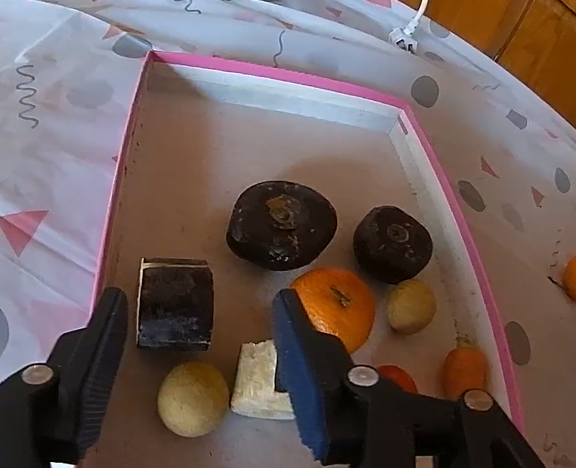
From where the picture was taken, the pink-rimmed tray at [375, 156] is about 26.8 cm away.
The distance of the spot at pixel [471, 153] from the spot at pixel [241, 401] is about 30.3 cm.
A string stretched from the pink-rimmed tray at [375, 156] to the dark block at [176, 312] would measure 18.7 cm.
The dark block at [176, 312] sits 12.8 cm from the camera.
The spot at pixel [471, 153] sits 33.5 cm from the camera.
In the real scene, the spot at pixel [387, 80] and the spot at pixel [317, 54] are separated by 6.9 cm, point to point.
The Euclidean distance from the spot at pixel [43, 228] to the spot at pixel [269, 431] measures 13.3 cm.
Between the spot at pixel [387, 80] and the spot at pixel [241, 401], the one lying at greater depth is the spot at pixel [387, 80].
